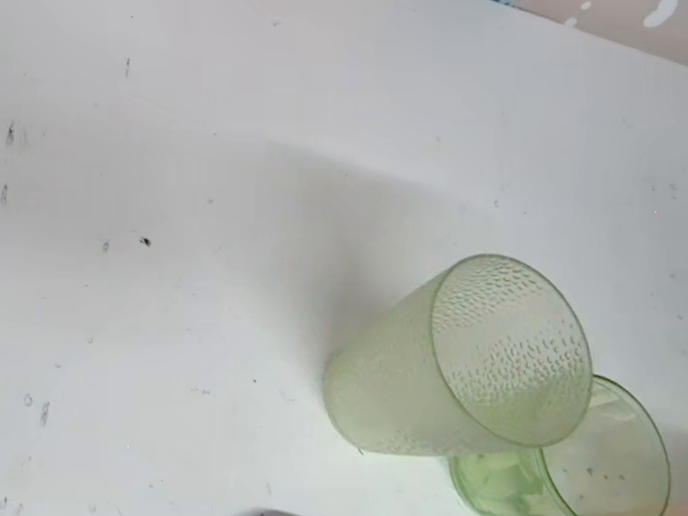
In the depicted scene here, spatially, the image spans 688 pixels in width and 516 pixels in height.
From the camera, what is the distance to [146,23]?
1.388ft

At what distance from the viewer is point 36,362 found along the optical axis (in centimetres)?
31.5

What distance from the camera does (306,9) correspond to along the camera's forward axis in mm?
491

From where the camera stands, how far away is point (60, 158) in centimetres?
36.0

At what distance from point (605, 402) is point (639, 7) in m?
0.359

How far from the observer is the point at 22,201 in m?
0.340

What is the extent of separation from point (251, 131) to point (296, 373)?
0.148 meters

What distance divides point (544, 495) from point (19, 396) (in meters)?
0.257

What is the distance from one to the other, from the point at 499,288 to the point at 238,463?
0.496ft

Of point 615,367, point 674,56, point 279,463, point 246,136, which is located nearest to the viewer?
point 279,463

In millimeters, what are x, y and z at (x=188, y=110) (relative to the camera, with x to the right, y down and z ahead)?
(-99, -88, 415)

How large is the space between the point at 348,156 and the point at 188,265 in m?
0.139

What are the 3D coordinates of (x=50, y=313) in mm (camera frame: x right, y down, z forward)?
(-156, 27, 327)

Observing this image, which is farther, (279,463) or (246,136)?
(246,136)

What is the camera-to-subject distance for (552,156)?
0.551 metres

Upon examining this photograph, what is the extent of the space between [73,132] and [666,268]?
0.425 metres

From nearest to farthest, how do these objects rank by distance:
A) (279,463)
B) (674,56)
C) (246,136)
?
(279,463) → (246,136) → (674,56)

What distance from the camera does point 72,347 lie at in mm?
327

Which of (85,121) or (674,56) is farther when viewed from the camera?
(674,56)

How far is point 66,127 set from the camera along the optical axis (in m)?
0.370

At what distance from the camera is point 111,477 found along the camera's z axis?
1.034 ft

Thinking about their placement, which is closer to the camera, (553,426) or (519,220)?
(553,426)

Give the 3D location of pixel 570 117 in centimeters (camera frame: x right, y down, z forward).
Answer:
(15.4, -9.6, 57.5)
